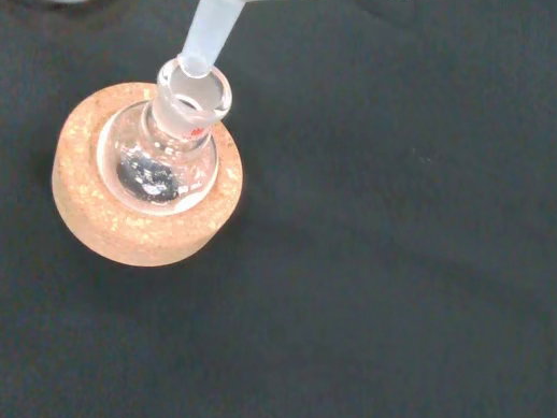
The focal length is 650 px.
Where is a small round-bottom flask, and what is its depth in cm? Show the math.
Position in the image: (156, 154)
Opposite edges: (105, 125), (215, 147)
Apparent size = sqrt((215 - 105)^2 + (147 - 125)^2) = 112 px
True size: about 4.5 cm
Depth = focal length * true size / apparent size = 650 * 4.5 / 112 = 26.1 cm
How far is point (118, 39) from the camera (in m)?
0.33
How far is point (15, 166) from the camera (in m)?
0.29
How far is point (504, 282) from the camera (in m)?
0.40
